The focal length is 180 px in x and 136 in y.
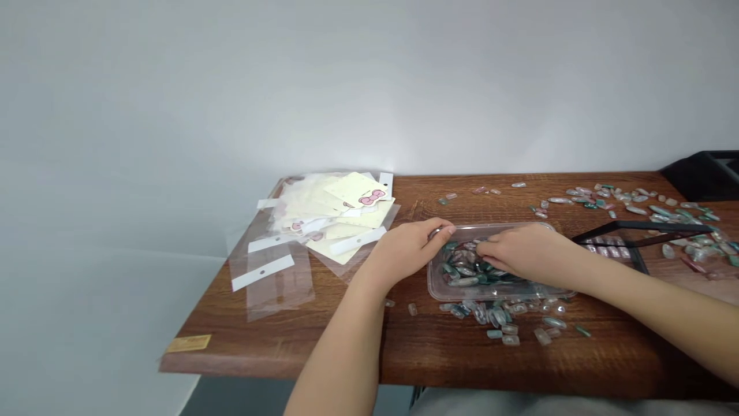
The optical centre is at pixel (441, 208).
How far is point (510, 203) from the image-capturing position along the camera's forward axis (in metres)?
0.329

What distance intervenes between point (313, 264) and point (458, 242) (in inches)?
9.15

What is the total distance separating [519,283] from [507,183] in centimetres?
22.6

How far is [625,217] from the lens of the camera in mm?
304

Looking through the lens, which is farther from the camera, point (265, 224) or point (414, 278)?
point (265, 224)

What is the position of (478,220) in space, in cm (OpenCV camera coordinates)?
(6.4, 2.7, 31.4)

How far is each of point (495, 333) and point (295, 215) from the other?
0.362m

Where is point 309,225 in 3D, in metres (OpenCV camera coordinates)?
(-0.213, 0.037, 0.296)

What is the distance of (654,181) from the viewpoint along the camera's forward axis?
1.097 feet

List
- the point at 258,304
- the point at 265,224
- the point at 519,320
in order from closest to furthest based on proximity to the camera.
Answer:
the point at 519,320
the point at 258,304
the point at 265,224

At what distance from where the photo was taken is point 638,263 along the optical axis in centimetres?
25.4

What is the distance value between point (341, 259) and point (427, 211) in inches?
6.68

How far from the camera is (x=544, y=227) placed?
0.682 ft

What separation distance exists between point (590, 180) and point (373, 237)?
41.6 cm

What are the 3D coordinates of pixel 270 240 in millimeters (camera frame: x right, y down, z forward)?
(-288, 72, 310)

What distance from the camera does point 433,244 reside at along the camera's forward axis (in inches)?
8.63

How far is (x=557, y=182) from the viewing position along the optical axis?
1.152 feet

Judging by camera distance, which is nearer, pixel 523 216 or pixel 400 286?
pixel 400 286

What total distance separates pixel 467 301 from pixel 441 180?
10.43 inches

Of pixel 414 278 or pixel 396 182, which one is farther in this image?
pixel 396 182

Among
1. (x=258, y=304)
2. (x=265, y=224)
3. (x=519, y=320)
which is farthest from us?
(x=265, y=224)

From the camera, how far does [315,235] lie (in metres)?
0.317

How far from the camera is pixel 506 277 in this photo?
0.812ft
